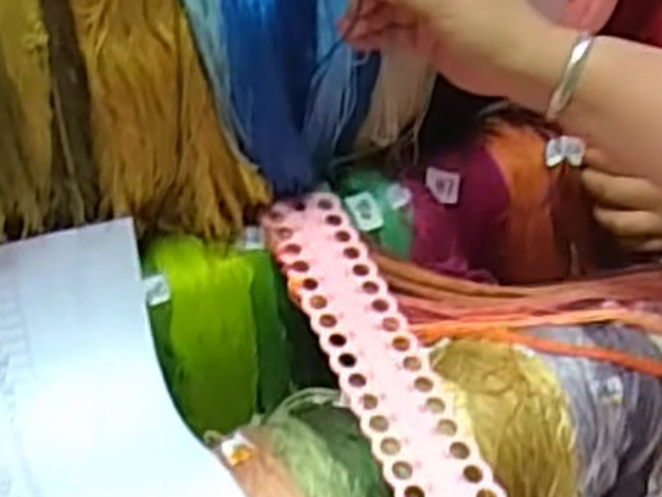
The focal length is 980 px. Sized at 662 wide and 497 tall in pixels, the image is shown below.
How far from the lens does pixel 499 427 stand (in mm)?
617

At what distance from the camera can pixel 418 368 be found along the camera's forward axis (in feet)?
2.04

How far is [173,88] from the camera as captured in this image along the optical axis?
588mm

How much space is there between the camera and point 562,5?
740mm

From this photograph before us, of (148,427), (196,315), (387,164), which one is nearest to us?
(148,427)

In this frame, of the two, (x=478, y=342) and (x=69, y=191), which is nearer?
(x=69, y=191)

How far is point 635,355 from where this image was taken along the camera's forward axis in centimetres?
66.6

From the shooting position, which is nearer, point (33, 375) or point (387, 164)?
point (33, 375)

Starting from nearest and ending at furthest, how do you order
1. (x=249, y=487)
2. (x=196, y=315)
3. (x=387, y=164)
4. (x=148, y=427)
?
(x=249, y=487)
(x=148, y=427)
(x=196, y=315)
(x=387, y=164)

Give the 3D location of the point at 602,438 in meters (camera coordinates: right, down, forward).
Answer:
(0.177, 0.124, 0.658)

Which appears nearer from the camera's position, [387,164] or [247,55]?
[247,55]

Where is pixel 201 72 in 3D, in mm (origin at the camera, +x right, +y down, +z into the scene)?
(-80, -108, 596)

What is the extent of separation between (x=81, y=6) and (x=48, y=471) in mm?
269

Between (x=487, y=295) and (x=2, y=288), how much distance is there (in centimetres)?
33.7

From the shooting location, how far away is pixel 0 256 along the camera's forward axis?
598 mm

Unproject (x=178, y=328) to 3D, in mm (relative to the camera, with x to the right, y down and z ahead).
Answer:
(-104, 54, 671)

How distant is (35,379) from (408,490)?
24.4 cm

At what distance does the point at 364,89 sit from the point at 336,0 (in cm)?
8.0

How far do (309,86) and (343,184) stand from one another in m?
0.12

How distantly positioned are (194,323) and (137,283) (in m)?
0.06

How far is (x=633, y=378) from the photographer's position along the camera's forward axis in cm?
66.1

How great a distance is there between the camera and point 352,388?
1.995 ft

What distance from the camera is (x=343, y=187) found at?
29.64 inches
